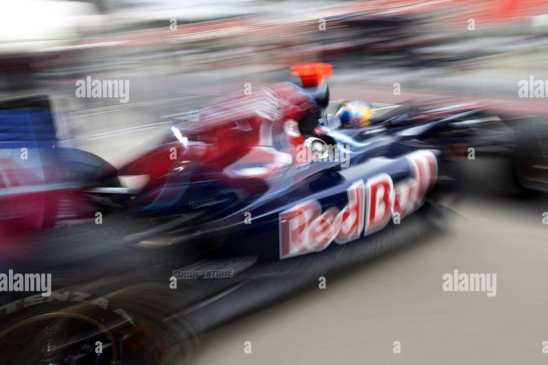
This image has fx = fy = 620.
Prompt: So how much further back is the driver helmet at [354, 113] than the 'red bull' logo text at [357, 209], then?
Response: Something like 0.87 m.

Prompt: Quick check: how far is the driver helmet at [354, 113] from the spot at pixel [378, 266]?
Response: Around 1.20 m, point to point.

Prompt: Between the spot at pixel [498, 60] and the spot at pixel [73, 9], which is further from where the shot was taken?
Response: The farther one is the spot at pixel [498, 60].

